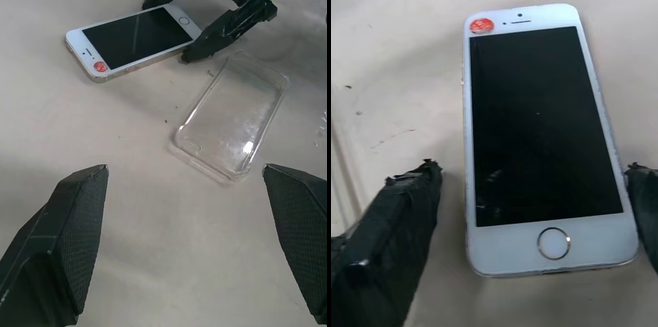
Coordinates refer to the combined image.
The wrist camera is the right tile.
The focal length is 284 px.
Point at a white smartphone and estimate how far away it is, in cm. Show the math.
Position in the image: (540, 134)
Opposite edges: (464, 146), (611, 133)
Size in pixels = sqrt((611 - 464)^2 + (146 - 133)^2) = 148 px
True size ≈ 5.3 cm
Depth = focal length * true size / size in pixels = 284 * 5.3 / 148 = 10.2 cm
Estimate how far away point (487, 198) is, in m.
0.093
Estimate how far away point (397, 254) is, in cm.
6.3
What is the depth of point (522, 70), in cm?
11.7
